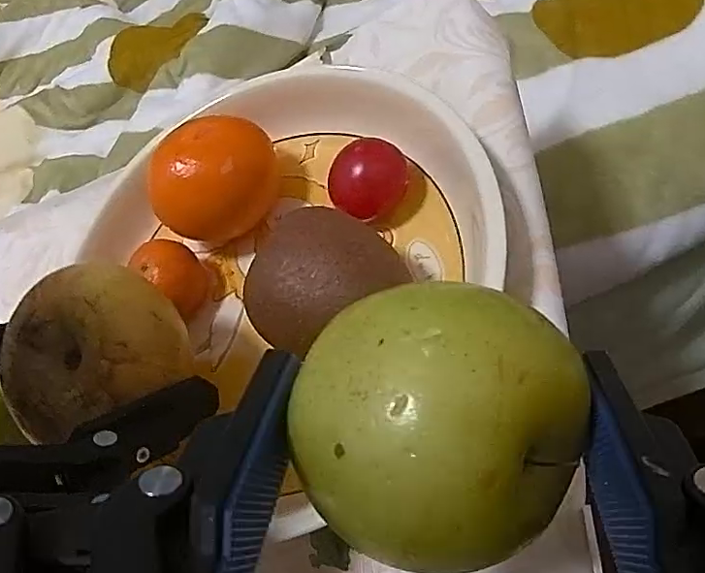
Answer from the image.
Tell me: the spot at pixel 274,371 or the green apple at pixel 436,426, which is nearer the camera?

green apple at pixel 436,426

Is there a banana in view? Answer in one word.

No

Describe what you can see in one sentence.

My gripper jaws are around a large green fruit above a pale round dish holding orange, red and brown round items, with striped green and white fabric behind it.

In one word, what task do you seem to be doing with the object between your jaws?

Grasping

